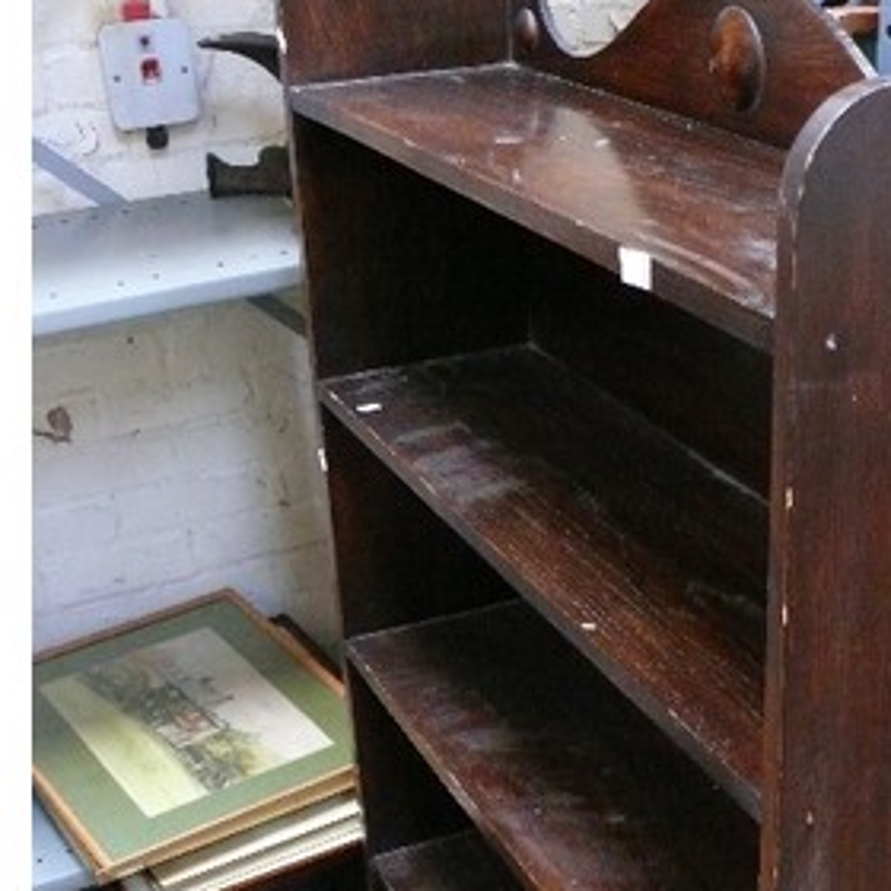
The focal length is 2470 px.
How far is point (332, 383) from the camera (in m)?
2.99
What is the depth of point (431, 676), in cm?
309.4
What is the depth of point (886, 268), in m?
2.11
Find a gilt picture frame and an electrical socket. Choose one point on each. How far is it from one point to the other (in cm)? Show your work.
Gilt picture frame: pixel (182, 733), depth ≈ 343.0 cm
Electrical socket: pixel (151, 71), depth ≈ 328.2 cm
Offset across the image ≈ 88.2 cm
Depth offset = 343.0 − 328.2 = 14.8 cm
Total distance = √(offset across the image² + depth offset²) = √(88.2² + 14.8²) = 89.4 cm
